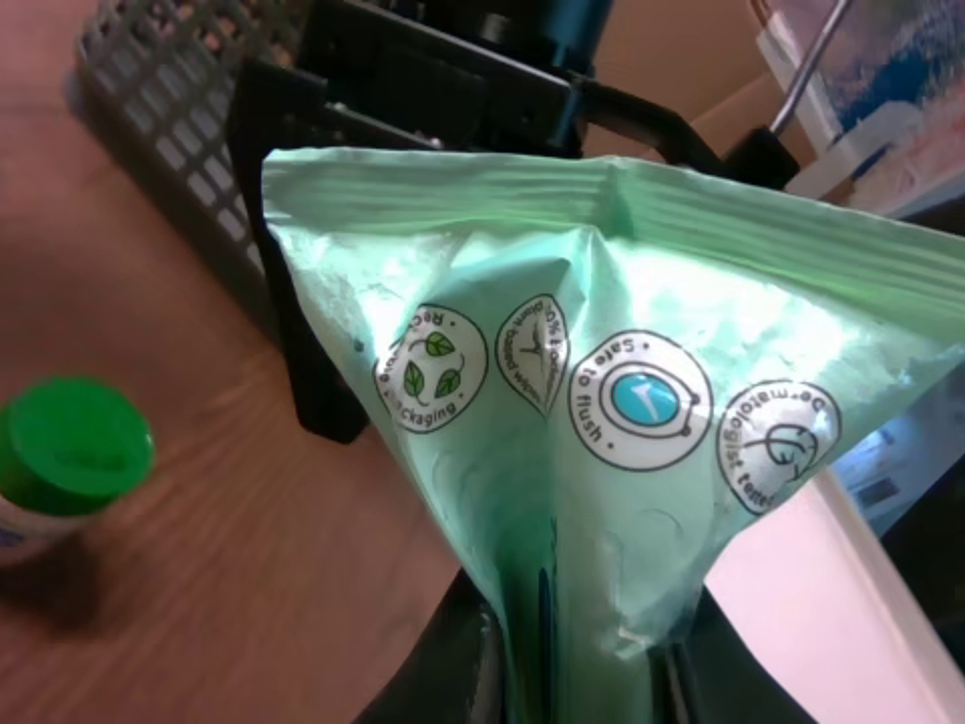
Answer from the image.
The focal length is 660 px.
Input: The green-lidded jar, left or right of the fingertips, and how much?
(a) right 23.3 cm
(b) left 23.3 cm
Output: b
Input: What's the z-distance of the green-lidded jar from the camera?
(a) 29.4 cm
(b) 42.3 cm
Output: a
